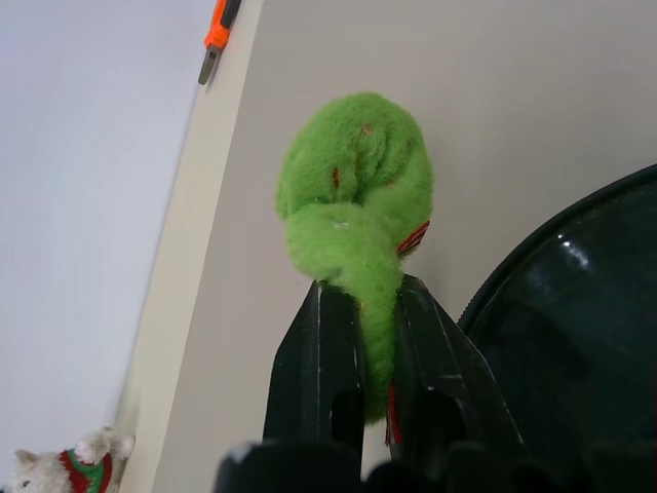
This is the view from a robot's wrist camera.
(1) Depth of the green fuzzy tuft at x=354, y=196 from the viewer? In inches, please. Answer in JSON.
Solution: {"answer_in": 3.8}
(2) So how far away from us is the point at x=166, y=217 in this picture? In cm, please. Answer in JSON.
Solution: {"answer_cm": 57.9}
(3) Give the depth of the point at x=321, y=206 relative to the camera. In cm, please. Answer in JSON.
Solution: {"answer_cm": 9.0}
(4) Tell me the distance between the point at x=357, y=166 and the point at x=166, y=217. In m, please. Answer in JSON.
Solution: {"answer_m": 0.539}
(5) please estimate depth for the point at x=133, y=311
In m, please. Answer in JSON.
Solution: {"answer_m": 0.575}
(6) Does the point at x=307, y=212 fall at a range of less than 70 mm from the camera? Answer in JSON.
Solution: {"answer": false}
